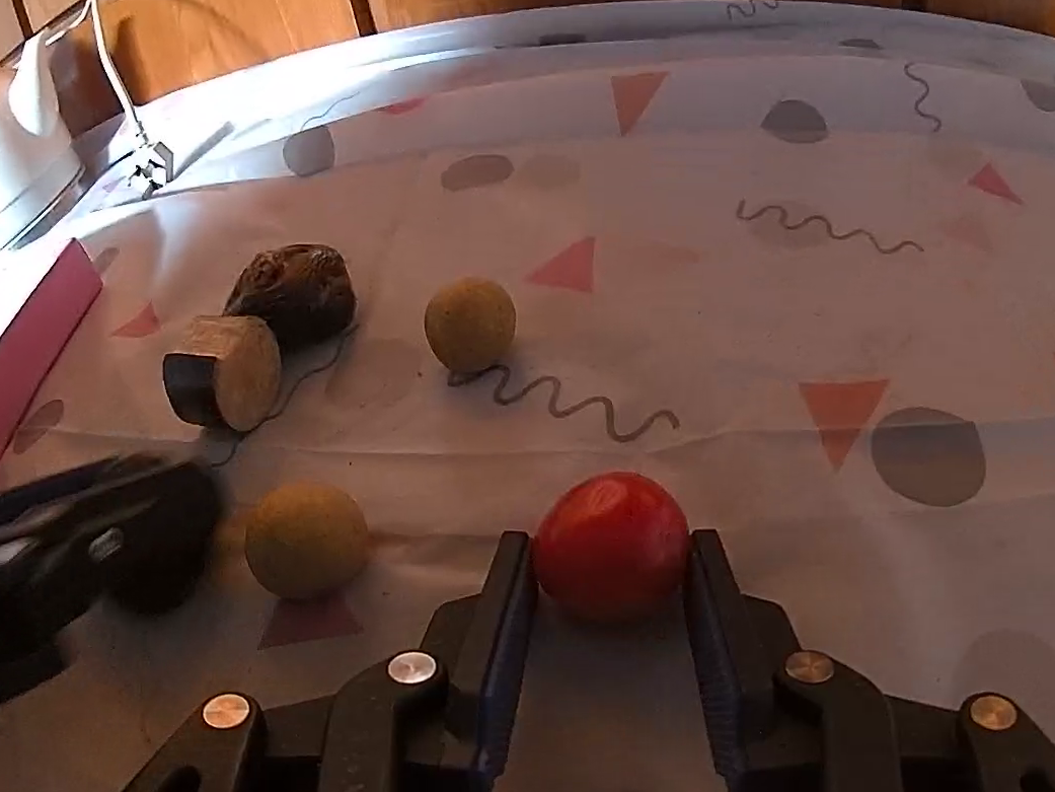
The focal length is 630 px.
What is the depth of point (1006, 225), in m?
0.201
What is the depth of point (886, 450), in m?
0.140
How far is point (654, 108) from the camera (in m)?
0.256
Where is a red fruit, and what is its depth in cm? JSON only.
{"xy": [613, 546], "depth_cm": 10.8}
